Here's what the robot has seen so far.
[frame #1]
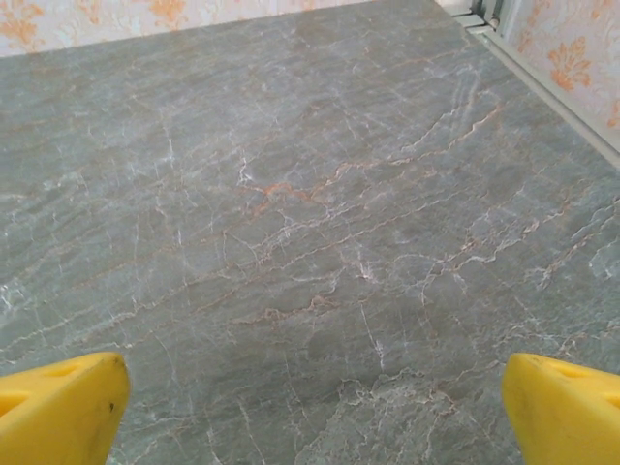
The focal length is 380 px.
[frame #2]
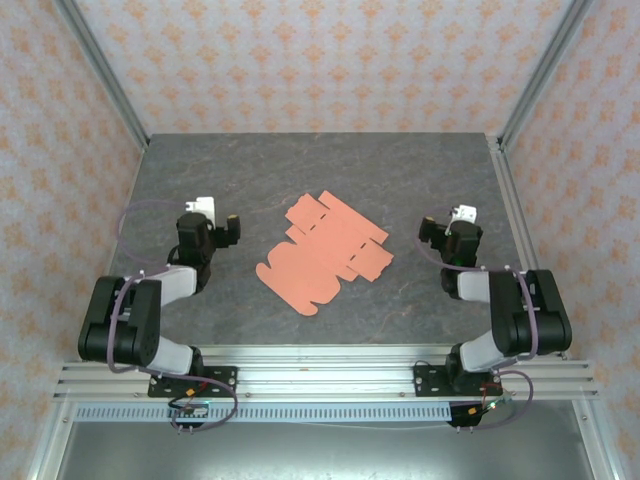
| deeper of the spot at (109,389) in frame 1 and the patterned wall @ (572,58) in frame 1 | The patterned wall @ (572,58) in frame 1. |
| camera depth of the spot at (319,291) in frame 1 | 18.7 centimetres. |
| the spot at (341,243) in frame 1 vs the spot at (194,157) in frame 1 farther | The spot at (194,157) in frame 1. |
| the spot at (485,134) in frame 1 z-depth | 25.4 centimetres. |
